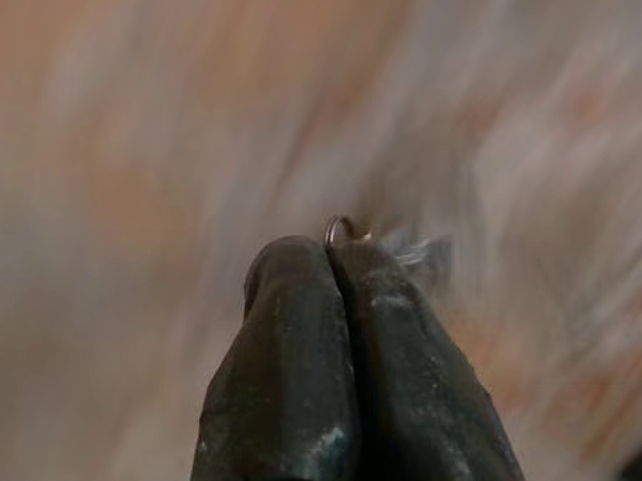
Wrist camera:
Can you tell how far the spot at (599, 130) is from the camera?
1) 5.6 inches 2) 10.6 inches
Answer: 2
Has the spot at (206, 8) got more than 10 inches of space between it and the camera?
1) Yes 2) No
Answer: 2
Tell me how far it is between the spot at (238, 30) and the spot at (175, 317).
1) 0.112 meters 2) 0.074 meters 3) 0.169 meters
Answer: 1
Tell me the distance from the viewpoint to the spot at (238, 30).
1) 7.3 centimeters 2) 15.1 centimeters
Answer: 2
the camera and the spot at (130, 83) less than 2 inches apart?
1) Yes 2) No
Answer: 2
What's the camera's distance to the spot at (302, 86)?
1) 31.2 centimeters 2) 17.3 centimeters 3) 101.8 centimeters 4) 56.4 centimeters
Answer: 2
